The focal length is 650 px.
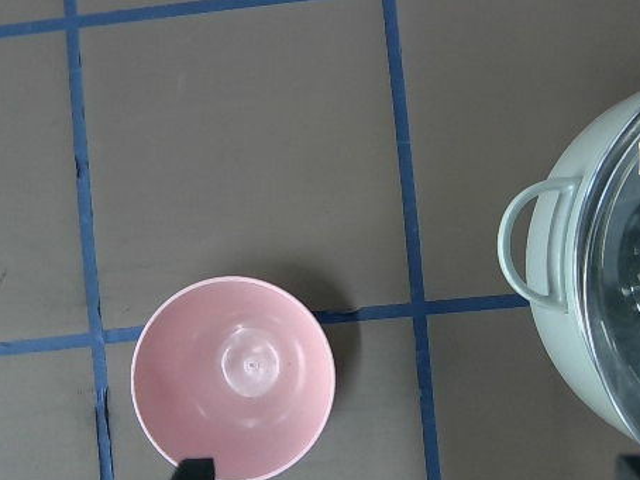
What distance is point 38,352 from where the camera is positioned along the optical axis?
50.6cm

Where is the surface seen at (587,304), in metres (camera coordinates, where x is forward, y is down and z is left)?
(0.332, 0.034, -0.139)

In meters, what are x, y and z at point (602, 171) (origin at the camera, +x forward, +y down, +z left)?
(0.329, -0.036, -0.146)

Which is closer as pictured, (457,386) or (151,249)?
(457,386)

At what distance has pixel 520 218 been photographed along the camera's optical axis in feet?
1.51

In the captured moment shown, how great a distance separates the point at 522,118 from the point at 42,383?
1.333 ft

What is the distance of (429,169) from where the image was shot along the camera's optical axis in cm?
46.9

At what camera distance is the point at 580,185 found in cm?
34.1

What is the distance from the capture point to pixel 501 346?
46.0cm

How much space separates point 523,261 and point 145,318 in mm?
281

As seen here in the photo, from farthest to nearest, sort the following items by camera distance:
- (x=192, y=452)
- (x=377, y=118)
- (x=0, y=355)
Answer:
(x=0, y=355) > (x=377, y=118) > (x=192, y=452)

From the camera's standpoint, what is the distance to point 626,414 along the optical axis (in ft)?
1.06

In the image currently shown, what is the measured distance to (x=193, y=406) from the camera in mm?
471

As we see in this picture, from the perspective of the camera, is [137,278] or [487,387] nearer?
[487,387]

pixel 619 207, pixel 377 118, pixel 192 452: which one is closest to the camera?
pixel 619 207

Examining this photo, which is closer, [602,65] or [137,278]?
[602,65]

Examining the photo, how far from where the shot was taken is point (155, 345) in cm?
44.8

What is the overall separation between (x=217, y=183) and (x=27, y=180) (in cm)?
14.7

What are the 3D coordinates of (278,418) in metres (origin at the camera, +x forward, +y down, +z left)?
(0.464, 0.126, 0.029)

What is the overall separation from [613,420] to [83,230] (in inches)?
15.20

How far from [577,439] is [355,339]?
6.77 inches

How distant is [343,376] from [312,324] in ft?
0.23

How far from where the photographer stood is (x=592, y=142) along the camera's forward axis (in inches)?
14.17
